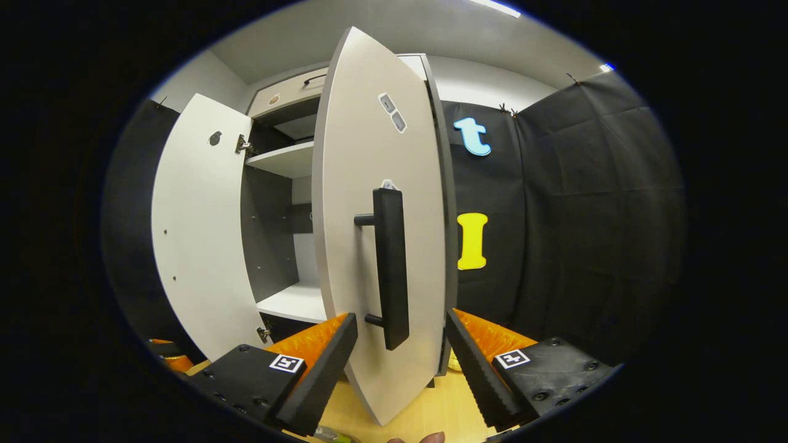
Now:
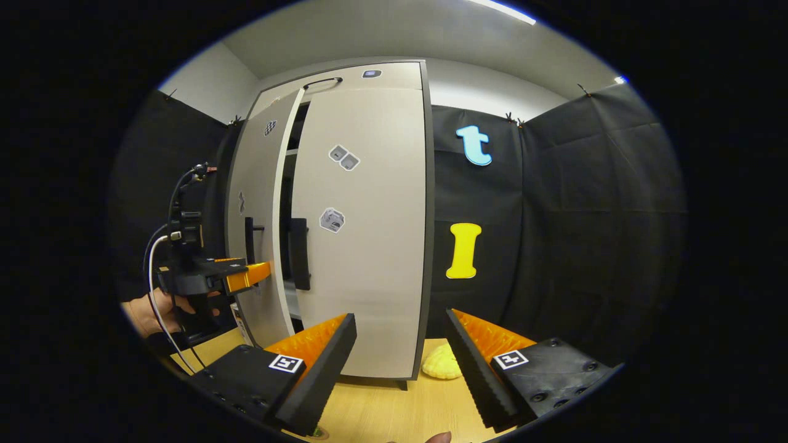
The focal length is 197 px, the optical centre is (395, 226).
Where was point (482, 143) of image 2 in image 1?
[480, 133]
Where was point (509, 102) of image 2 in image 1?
[502, 94]
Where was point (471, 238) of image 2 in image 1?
[479, 227]
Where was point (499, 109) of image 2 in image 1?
[493, 101]
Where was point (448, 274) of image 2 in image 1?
[459, 266]
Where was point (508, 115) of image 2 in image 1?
[502, 106]
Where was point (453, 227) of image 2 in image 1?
[460, 218]
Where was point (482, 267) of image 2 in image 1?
[491, 256]
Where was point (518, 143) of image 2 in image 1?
[514, 133]
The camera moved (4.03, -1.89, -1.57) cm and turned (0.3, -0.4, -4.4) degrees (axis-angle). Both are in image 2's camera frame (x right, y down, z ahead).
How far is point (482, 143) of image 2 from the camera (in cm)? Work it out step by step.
Same point in image 1: (480, 133)
Lens distortion: too large to triangulate
Estimated depth ~ 95.6 cm
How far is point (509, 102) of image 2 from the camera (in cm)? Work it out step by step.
Same point in image 1: (502, 94)
Lens distortion: too large to triangulate
Estimated depth ~ 117.4 cm
